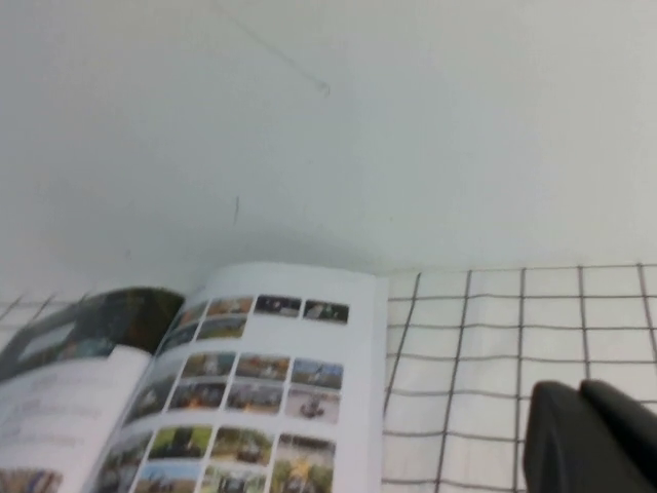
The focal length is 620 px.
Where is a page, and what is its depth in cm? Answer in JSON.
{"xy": [259, 400], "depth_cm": 45.6}
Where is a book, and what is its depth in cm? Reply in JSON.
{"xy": [240, 385], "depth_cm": 46.7}
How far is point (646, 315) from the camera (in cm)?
48.7
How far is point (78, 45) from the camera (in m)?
0.55
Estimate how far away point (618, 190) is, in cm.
50.7
